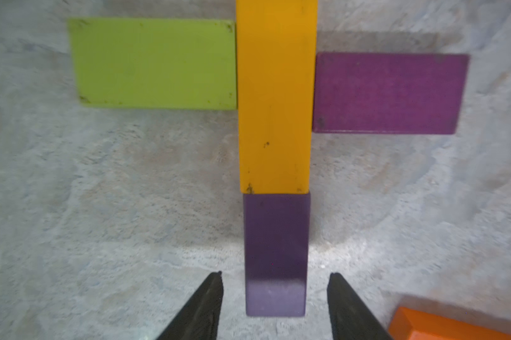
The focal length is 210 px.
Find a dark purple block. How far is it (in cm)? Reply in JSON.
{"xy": [276, 240], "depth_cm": 9.3}
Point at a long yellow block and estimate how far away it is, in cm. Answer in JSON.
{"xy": [274, 77], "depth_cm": 7.8}
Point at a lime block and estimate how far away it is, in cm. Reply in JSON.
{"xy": [155, 63], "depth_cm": 7.8}
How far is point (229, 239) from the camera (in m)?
0.11
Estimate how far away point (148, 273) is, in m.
0.11
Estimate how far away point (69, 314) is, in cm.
11.7
